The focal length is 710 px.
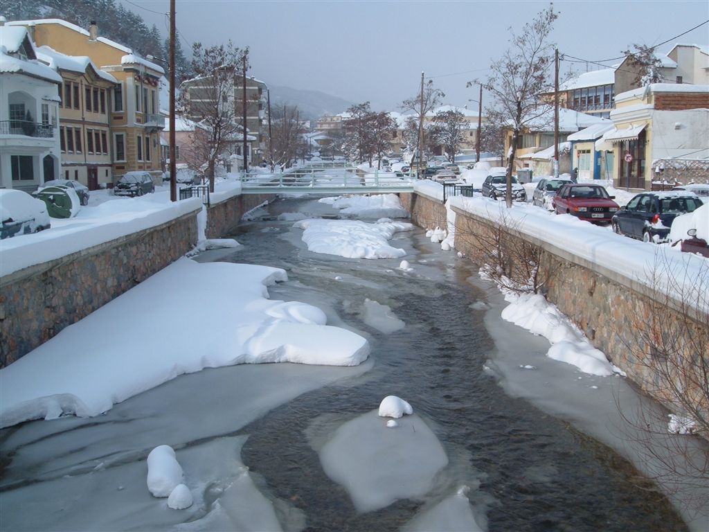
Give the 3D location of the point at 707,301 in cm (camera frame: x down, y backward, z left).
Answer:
(41, -802, -402)

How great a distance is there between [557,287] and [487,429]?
6297mm

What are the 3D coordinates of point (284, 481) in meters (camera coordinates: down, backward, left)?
(2.45, -8.04, 0.79)

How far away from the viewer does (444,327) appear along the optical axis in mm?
15078

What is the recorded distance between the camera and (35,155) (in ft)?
129

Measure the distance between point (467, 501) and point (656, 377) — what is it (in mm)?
4060

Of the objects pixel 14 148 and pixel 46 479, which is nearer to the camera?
pixel 46 479

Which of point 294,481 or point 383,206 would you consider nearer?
point 294,481

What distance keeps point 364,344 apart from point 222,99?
3281 centimetres

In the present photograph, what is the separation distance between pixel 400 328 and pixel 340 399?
15.1ft

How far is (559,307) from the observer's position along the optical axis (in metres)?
14.9

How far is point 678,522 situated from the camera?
23.3 feet

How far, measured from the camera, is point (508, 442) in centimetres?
913

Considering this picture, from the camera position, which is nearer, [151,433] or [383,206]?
[151,433]

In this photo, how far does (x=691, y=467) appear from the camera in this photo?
7738 mm

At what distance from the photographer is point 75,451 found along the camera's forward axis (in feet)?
28.5

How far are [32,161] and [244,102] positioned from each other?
13969 mm

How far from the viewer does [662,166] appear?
3609 cm

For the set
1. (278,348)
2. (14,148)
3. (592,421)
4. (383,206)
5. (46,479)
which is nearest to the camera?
(46,479)

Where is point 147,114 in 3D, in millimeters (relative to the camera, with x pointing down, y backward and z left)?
(-11346, -52969, 15552)

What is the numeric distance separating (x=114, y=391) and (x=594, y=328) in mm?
8185

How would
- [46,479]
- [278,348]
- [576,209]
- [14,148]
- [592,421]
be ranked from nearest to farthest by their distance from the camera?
1. [46,479]
2. [592,421]
3. [278,348]
4. [576,209]
5. [14,148]

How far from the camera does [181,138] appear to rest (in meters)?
76.8
